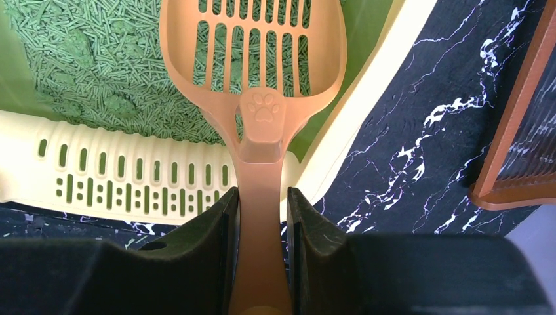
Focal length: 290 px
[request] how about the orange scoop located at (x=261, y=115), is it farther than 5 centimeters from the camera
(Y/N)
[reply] Y.
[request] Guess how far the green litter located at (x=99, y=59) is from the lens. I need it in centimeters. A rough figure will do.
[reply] 22 centimeters or so.
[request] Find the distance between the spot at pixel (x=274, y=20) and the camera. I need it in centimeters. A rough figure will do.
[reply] Approximately 17 centimeters.
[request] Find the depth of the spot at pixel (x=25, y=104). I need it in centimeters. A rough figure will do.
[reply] I'd estimate 23 centimeters.
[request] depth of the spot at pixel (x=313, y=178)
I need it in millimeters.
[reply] Approximately 197 millimeters.
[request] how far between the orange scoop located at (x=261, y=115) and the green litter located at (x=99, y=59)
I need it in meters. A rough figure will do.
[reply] 0.18 meters or so.
